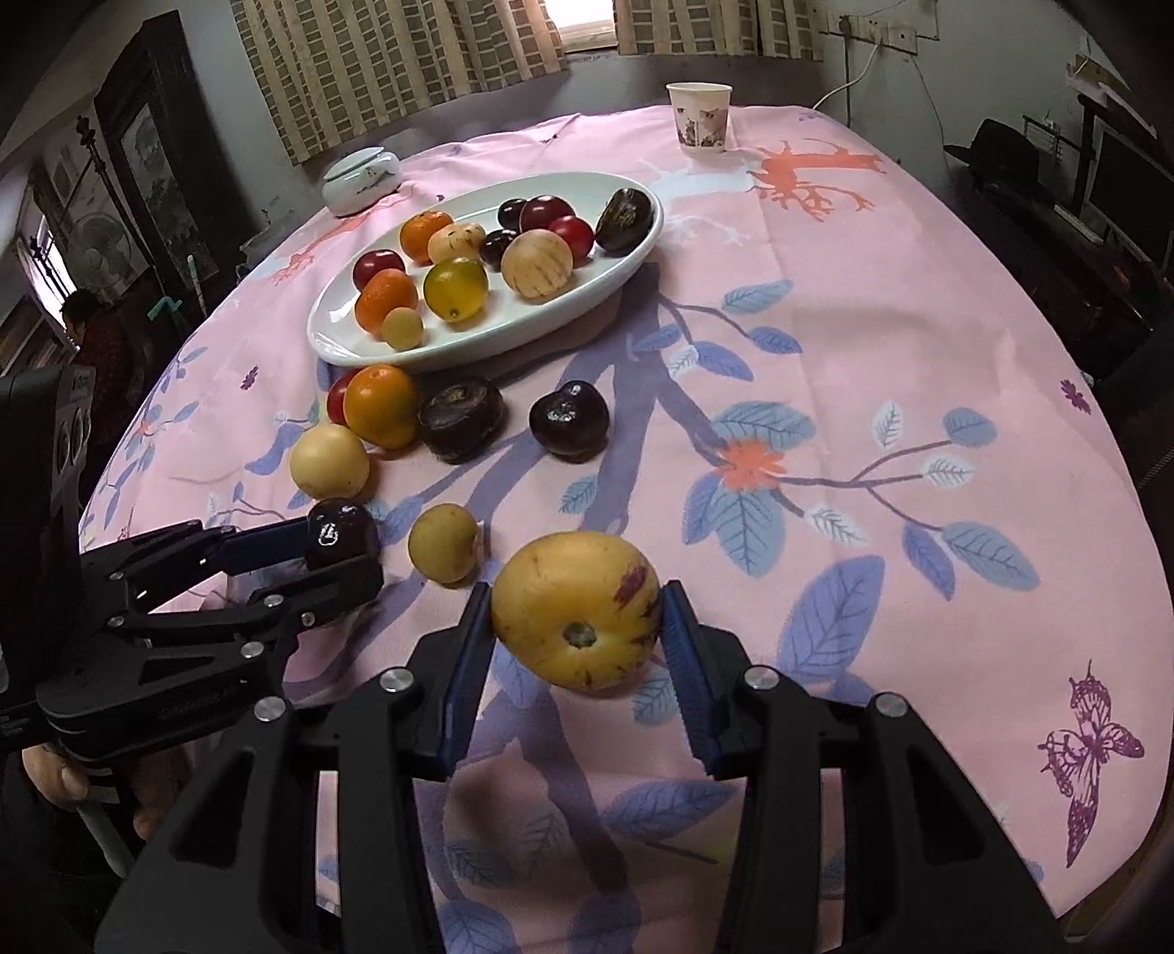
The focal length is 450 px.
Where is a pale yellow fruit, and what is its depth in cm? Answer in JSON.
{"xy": [577, 601], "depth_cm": 10.4}
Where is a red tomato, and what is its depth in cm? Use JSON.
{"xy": [572, 230], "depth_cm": 25.2}
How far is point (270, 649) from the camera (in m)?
0.097
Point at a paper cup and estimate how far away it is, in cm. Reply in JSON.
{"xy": [698, 104], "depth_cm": 33.9}
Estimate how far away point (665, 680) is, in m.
0.128
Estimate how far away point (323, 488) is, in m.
0.179
